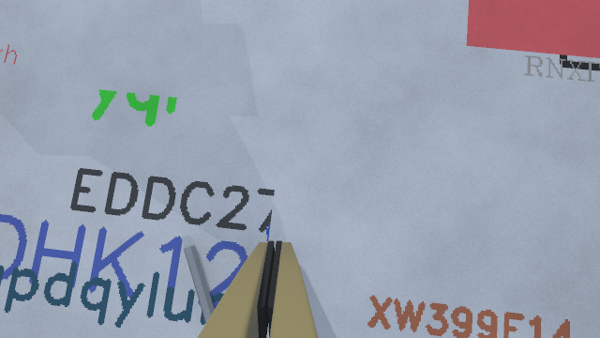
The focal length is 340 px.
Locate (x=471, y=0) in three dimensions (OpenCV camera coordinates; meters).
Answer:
(0.072, -0.071, 0.145)

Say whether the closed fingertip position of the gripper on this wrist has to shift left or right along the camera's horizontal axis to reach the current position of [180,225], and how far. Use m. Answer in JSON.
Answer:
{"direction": "left", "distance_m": 0.038}

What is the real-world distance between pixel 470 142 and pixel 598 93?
0.056 meters

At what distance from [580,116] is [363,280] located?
108mm

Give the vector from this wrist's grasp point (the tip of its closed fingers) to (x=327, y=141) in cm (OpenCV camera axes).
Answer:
(2.0, -4.3, 0.8)

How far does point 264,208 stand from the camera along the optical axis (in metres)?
0.135

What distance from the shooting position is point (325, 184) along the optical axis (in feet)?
0.444

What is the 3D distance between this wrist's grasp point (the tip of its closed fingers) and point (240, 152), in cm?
4.2

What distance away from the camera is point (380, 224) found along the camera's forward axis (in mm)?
133

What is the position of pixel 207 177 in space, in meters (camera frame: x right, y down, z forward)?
(-0.037, 0.004, 0.137)

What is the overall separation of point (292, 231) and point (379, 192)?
3.7 cm

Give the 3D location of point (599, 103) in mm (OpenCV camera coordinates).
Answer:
(119, -26, 137)

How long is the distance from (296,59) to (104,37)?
0.083 metres

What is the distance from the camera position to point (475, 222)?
132 millimetres

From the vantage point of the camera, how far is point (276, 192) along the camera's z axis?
0.136 m

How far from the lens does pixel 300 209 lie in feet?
0.441

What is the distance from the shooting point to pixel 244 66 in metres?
0.143

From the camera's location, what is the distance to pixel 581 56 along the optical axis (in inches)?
5.51

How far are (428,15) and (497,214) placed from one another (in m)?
0.085

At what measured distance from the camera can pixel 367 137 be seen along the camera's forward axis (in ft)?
0.452

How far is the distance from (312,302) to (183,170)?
0.072 metres
